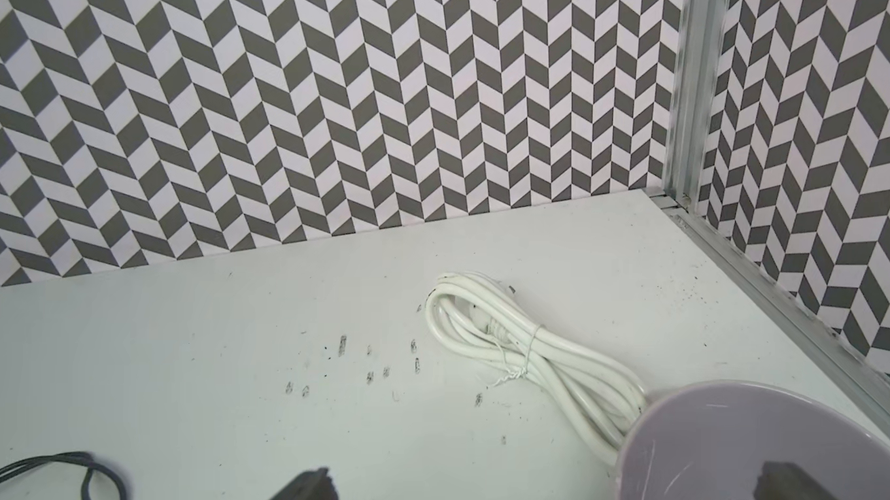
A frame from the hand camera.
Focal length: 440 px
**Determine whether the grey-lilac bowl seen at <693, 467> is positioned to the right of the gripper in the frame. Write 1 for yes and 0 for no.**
1

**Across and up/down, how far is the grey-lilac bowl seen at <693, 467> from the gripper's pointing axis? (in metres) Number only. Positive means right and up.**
(0.075, -0.086)

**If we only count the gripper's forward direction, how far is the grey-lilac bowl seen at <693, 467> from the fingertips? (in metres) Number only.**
0.067

